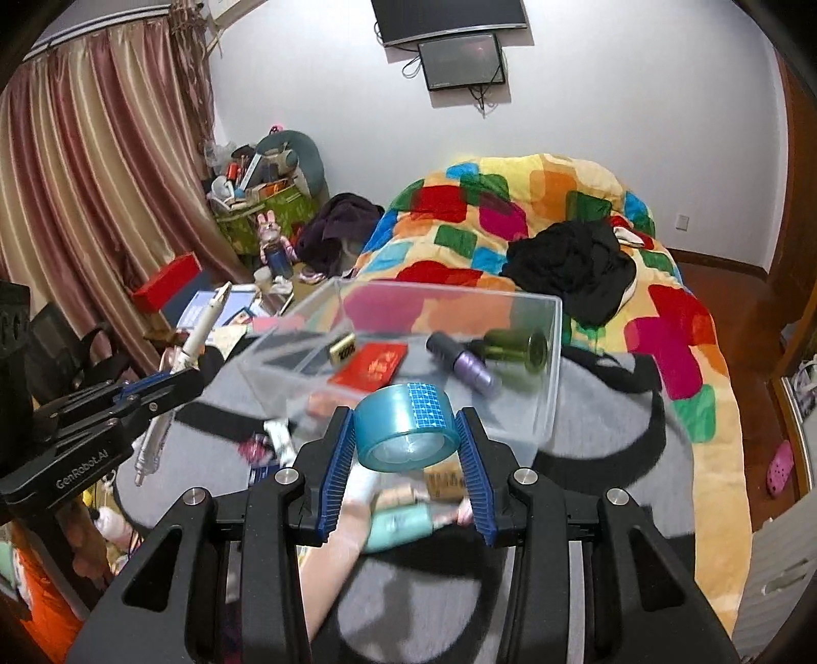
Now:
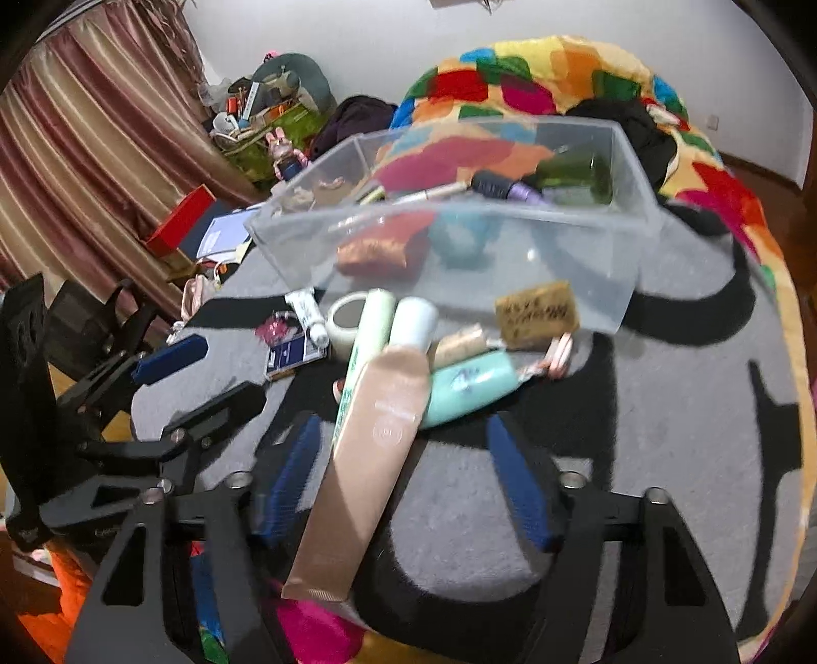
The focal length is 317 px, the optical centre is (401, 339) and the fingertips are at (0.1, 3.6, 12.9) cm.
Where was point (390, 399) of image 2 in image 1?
[343, 532]
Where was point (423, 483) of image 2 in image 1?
[361, 588]
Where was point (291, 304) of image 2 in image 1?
[269, 432]
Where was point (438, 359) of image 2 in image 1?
[378, 506]
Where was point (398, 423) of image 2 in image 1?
[347, 548]
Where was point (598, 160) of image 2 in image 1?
[536, 336]
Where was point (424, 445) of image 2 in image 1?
[363, 562]
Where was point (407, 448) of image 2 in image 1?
[351, 565]
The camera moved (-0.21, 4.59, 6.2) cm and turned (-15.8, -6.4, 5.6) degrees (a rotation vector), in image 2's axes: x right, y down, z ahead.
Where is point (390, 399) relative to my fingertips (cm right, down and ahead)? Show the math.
Match in image 1: (343, 532)
Lens distortion: too large to triangulate
Depth ≈ 13.4 cm
Right of the camera = (x − centre x) × depth ÷ focal length = (390 − 401) × 13.4 ÷ 317 = -0.5 cm
Down from the camera = (y − centre y) × depth ÷ focal length = (399 − 339) × 13.4 ÷ 317 = 2.5 cm
From the fingertips = (right, down, depth) − fingertips = (-0.5, 2.5, 13.4) − (0.1, 3.6, 12.9) = (-0.6, -1.1, 0.5) cm
Would closing now pinch that exact spot? maybe
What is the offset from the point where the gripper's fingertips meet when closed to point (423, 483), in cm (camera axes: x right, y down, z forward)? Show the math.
Match in image 1: (361, 588)
Lens distortion: too large to triangulate
Depth ≈ 13.0 cm
Right of the camera ≈ 1.0 cm
Down from the camera ≈ 6.4 cm
From the fingertips = (right, down, depth) − fingertips = (1.0, 6.4, 13.0) − (0.1, 3.6, 12.9) = (0.9, 2.8, 0.1) cm
Would closing now pinch that exact spot? no
